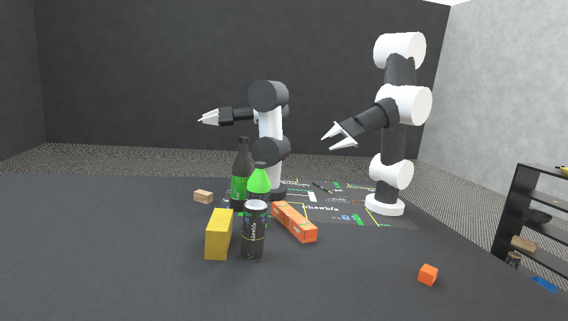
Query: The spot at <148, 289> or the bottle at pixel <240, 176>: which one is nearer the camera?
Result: The spot at <148, 289>.
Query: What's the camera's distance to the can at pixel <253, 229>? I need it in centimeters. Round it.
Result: Approximately 67 cm.
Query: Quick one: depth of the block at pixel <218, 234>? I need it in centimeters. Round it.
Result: Approximately 66 cm.
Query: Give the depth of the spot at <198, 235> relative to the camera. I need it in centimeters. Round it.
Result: Approximately 77 cm.
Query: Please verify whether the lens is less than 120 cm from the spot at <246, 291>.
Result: Yes.
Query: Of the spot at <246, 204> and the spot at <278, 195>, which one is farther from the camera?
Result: The spot at <278, 195>.
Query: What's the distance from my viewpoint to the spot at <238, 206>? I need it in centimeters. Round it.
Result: Approximately 93 cm.
